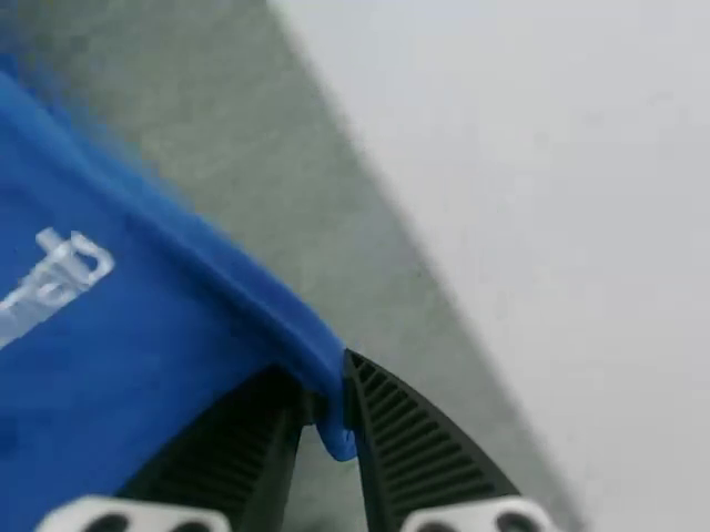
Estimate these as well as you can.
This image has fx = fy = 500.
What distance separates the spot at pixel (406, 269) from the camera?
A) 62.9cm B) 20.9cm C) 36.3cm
C)
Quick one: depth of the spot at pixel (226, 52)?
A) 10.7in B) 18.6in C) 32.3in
A)
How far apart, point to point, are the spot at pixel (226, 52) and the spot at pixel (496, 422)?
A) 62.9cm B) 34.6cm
B)
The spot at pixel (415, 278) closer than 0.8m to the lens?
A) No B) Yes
B)
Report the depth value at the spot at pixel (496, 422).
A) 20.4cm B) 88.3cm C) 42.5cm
C)
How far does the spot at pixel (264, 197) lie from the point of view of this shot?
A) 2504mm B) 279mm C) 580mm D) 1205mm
B)
